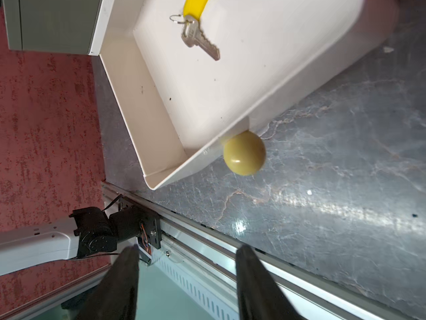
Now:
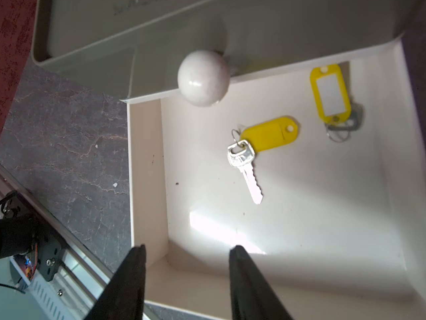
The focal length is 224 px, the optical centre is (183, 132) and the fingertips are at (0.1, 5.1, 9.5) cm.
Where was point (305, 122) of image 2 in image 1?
out of view
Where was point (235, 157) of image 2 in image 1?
[188, 38]
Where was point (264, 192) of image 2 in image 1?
[218, 47]
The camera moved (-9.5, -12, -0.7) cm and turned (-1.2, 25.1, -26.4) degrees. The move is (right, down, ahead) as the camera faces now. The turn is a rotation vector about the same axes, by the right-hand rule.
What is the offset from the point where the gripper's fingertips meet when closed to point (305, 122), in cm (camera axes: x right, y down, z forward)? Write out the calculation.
Same point in image 1: out of view, so can't triangulate
Depth by eye: about 18.7 cm
Right of the camera = (x - centre x) * depth / focal length = (305 - 183) * 18.7 / 224 = 10.2 cm
Down from the camera = (y - centre y) * depth / focal length = (122 - 132) * 18.7 / 224 = -0.8 cm
Offset = (right, down, depth) - fingertips = (10.2, -0.8, 18.7) - (0.1, 5.1, 9.5) = (10.1, -5.9, 9.2) cm
Between the fingers? no
